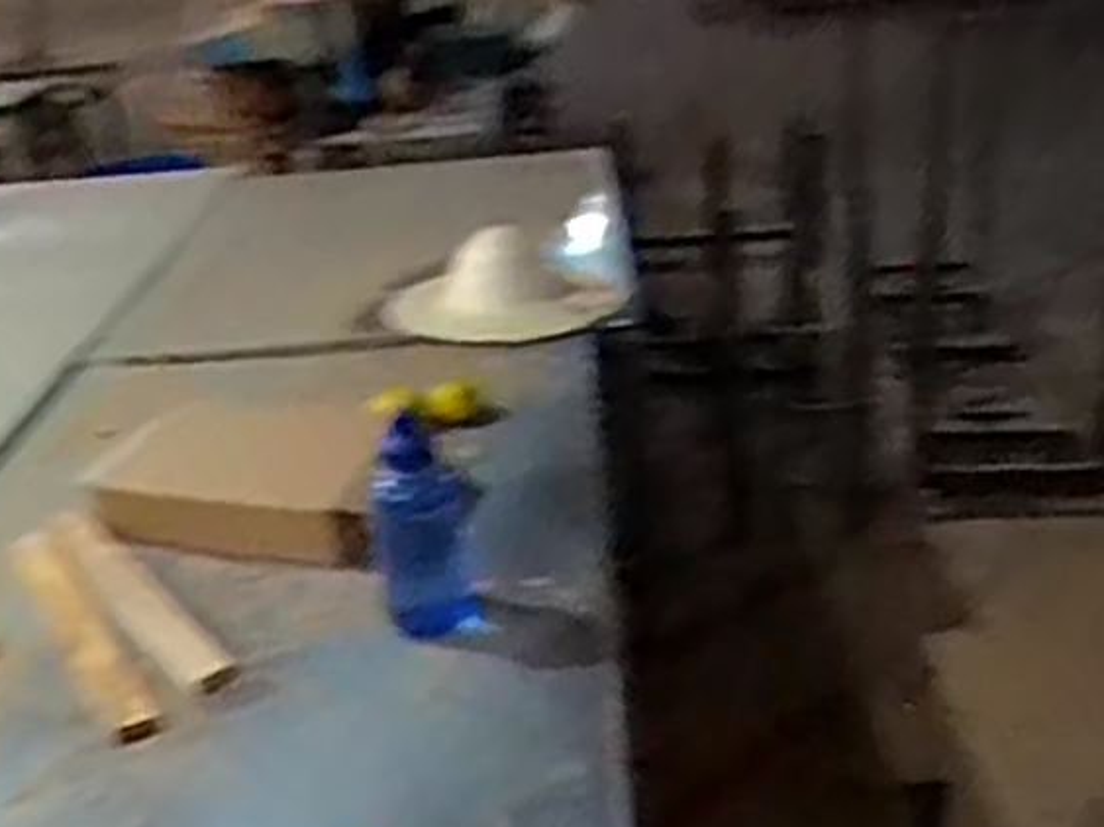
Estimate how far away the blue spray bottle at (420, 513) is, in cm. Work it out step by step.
Opposite edges: (407, 390), (435, 638)
Physical size ~ 28.2 cm
Apparent size = sqrt((435 - 407)**2 + (638 - 390)**2) = 250 px
Focal length ~ 1290 px
Depth = focal length * physical size / apparent size = 1290 * 28.2 / 250 = 145.5 cm
